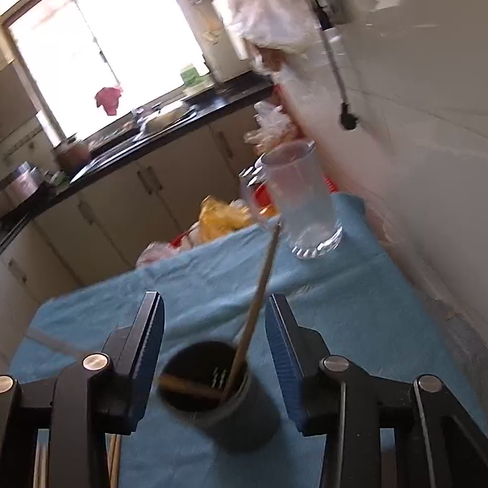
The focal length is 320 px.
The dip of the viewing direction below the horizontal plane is 33 deg.
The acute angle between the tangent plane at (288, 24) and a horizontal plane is 69 deg.
